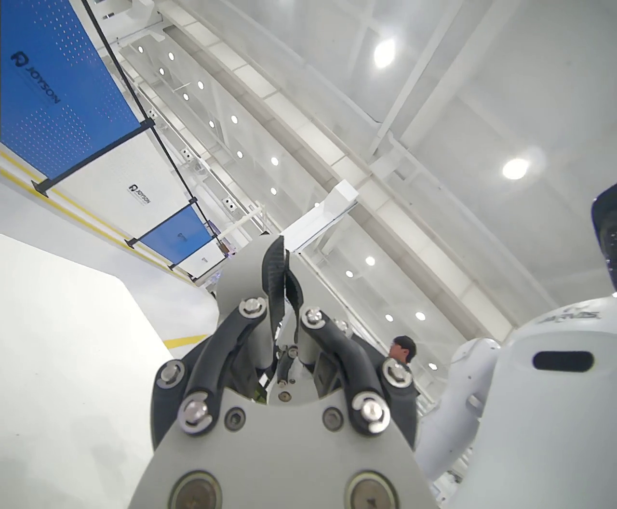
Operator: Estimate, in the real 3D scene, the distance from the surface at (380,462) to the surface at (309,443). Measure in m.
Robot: 0.019 m
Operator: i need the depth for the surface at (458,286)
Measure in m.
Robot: 5.093 m
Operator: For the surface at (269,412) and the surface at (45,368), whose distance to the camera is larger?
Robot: the surface at (45,368)
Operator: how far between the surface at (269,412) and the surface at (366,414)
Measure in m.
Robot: 0.029 m
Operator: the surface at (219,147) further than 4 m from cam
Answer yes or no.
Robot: yes
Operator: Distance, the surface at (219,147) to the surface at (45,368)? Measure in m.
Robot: 8.567 m
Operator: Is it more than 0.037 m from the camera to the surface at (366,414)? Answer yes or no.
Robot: yes
